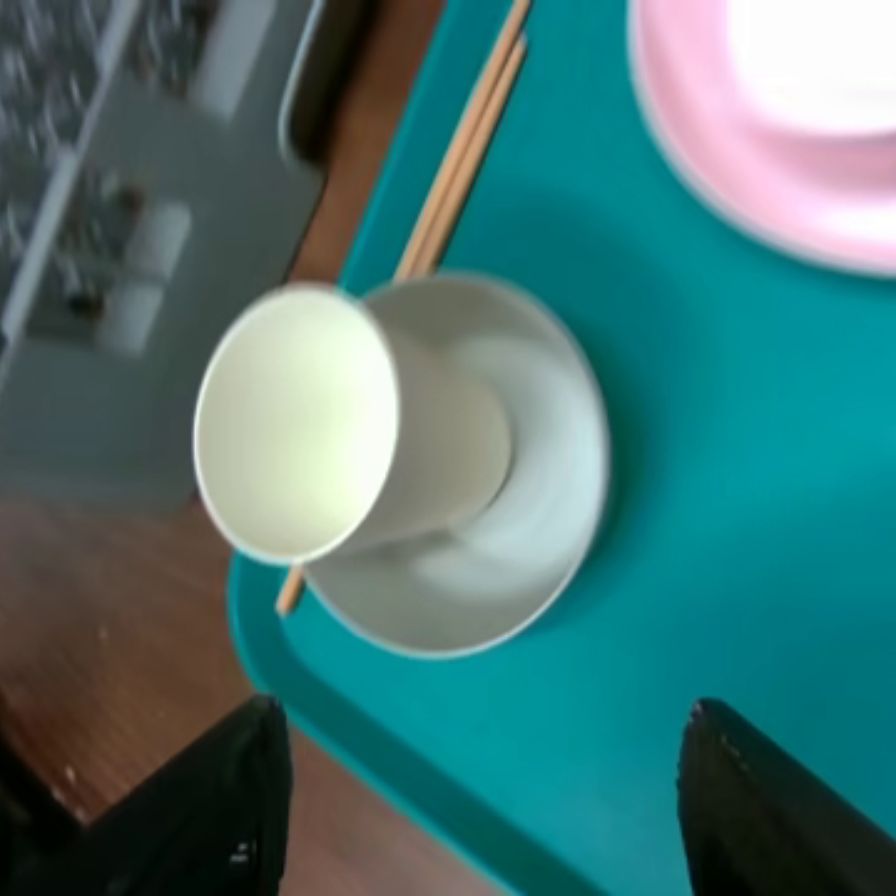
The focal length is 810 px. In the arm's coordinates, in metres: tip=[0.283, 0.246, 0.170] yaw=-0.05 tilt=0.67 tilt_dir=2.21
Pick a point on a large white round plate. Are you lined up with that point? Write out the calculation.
Large white round plate: pixel (434, 596)
Going straight down, the gripper lands at: (735, 593)
Gap right in the picture ≈ -0.098 m
Gap up in the picture ≈ -0.005 m
Picture right, in the arm's axes = (cos(yaw), sin(yaw)) = (cos(-0.05), sin(-0.05)) = (0.999, -0.050)
Picture up, in the arm's axes = (-sin(yaw), cos(yaw)) = (0.050, 0.999)
Move = gap right × picture right + gap up × picture up = -0.098 × (0.999, -0.050) + (-0.005) × (0.050, 0.999) = (-0.098, 0.000) m
Goal = tip + move = (0.283, 0.246) + (-0.098, 0.000) = (0.185, 0.246) m
Distance to move = √((-0.098)² + 0.000²) = 0.098 m
Lined up (within 0.02 m)? 0.098 ≥ 0.02, so no
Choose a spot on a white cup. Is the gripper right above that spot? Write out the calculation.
White cup: pixel (352, 436)
Going straight down, the gripper lands at: (735, 593)
Gap right in the picture ≈ -0.083 m
Gap up in the picture ≈ 0.045 m
Picture right, in the arm's axes = (cos(yaw), sin(yaw)) = (cos(-0.05), sin(-0.05)) = (0.999, -0.050)
Picture up, in the arm's axes = (-sin(yaw), cos(yaw)) = (0.050, 0.999)
Move = gap right × picture right + gap up × picture up = -0.083 × (0.999, -0.050) + 0.045 × (0.050, 0.999) = (-0.081, 0.049) m
Goal = tip + move = (0.283, 0.246) + (-0.081, 0.049) = (0.202, 0.295) m
Distance to move = √((-0.081)² + 0.049²) = 0.095 m
Lined up (within 0.02 m)? 0.095 ≥ 0.02, so no
